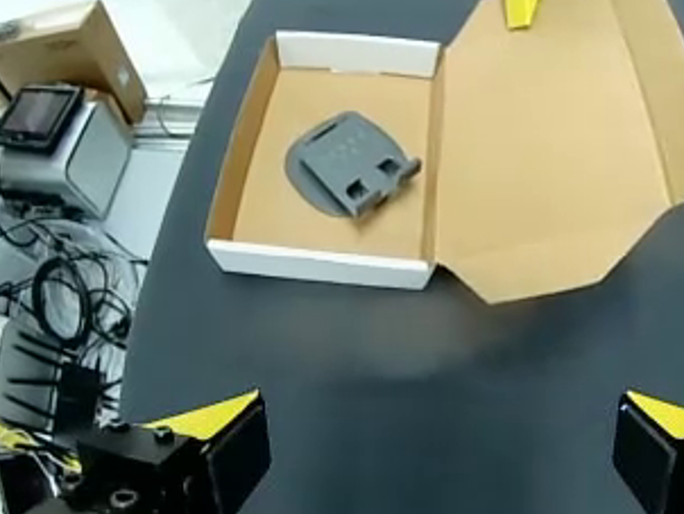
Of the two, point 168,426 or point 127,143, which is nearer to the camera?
point 168,426

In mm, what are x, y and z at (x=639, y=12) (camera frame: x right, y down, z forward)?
(178, -155, 226)

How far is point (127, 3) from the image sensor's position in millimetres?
1722

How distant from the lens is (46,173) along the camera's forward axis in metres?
0.98

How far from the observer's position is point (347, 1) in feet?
1.45

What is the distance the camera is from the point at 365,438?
28.2 cm

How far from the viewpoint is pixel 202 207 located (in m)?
0.36

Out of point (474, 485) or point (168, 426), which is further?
point (474, 485)

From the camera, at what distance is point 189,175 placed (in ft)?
1.22

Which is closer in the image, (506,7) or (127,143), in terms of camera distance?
(506,7)

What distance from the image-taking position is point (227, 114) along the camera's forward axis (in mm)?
392

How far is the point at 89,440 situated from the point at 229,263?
0.25 metres

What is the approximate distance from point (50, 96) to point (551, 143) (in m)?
1.22

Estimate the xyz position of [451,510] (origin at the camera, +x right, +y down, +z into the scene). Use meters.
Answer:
(0.060, 0.157, 0.259)

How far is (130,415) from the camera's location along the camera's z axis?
301mm

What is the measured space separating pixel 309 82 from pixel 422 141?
0.12 metres

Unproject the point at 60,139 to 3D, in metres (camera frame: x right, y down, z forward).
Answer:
(-0.702, -0.267, 0.993)

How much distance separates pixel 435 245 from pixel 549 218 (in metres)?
0.07

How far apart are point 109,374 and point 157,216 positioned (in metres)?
0.40

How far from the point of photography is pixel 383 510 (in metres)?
0.26

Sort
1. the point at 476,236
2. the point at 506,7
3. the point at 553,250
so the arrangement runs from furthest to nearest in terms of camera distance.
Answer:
the point at 506,7, the point at 476,236, the point at 553,250

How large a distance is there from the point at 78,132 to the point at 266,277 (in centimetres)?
94.5

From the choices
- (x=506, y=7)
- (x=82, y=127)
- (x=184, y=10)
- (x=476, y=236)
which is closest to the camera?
(x=476, y=236)
